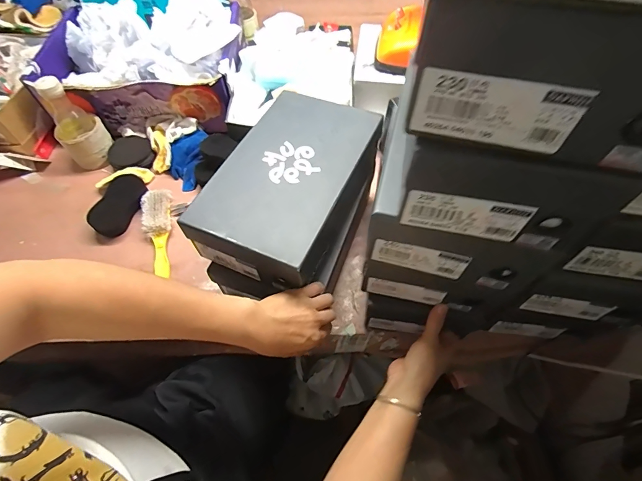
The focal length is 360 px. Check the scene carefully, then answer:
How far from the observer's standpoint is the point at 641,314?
0.446 m

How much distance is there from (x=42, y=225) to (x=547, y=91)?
87.2 cm

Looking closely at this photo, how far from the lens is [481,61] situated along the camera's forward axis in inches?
8.38

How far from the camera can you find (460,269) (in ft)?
1.290

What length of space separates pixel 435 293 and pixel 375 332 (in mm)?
149

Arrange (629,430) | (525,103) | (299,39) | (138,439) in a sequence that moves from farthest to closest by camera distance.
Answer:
1. (299,39)
2. (629,430)
3. (138,439)
4. (525,103)

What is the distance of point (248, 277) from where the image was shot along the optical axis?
51.5 cm

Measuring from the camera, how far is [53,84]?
0.640 m

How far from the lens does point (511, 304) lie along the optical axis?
473 mm

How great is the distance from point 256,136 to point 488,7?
1.335ft

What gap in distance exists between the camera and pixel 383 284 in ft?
1.568

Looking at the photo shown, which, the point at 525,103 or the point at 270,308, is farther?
the point at 270,308

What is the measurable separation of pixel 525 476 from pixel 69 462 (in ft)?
3.043

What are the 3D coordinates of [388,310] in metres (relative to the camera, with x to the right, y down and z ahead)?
(0.097, 0.101, 0.514)

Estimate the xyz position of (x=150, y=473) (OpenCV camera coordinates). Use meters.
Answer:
(-0.179, 0.246, 0.379)

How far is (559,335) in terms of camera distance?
551 millimetres

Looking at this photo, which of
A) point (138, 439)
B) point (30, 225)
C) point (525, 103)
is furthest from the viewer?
point (30, 225)

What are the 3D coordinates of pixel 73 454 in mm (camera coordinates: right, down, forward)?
(-187, 162, 272)

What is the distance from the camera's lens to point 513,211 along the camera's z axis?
11.63 inches

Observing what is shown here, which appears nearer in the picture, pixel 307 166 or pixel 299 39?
pixel 307 166

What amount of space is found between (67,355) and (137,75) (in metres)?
0.535

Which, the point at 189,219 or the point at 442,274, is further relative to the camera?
the point at 189,219

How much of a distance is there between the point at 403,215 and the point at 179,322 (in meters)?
0.248
